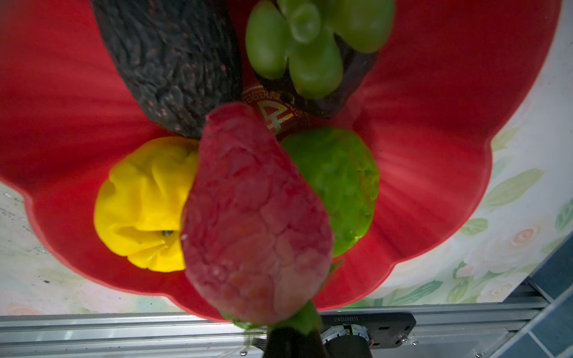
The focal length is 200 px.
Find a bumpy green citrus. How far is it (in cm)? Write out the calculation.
Location: (337, 185)
Opposite edges: (317, 128), (365, 233)
Apparent span = √((365 - 317)² + (233 - 128)²) = 115 px
Real span ≈ 6.0 cm
Depth = focal length · real span / apparent span = 200 · 6.0 / 115 = 10.4 cm
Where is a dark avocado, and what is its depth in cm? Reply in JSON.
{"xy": [174, 62], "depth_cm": 7.1}
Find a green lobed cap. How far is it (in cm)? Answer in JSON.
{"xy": [310, 46], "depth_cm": 6.7}
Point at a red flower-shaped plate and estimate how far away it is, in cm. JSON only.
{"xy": [434, 155], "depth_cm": 12.3}
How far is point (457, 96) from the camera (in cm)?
10.4
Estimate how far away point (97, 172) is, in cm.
11.5
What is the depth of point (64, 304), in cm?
20.8
